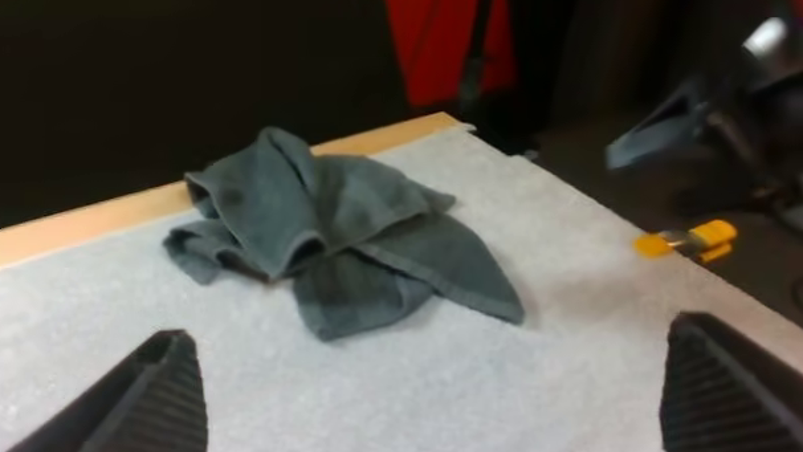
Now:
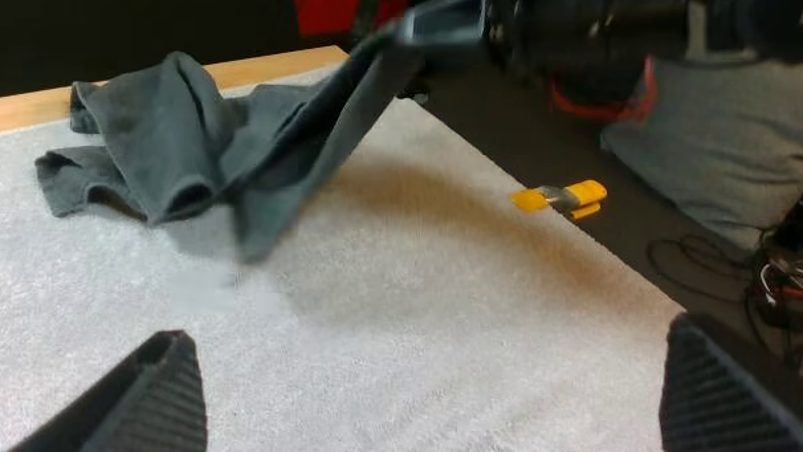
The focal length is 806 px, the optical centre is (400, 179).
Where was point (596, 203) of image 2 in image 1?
[726, 243]
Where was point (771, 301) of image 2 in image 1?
out of view
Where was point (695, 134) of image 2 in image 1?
out of view
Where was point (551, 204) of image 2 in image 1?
[676, 248]
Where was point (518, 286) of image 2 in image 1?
[648, 334]
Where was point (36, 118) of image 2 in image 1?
[167, 210]
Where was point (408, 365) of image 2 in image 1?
[540, 420]
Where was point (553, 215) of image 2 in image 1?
[679, 259]
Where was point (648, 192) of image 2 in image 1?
[785, 228]
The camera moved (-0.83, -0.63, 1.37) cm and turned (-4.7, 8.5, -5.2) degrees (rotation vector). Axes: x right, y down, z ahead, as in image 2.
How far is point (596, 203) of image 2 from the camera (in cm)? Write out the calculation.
Same point in image 1: (726, 243)
Lens distortion: small
Without the rotation = (726, 243) rotated by (4.7, -8.5, 5.2) degrees = (589, 198)
Disparity in x = 589 − 596 = -7 px, too small to triangulate
Depth ≈ 88.6 cm
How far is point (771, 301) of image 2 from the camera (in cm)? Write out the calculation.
Same point in image 1: out of view, so can't triangulate
Depth ≈ 113.9 cm
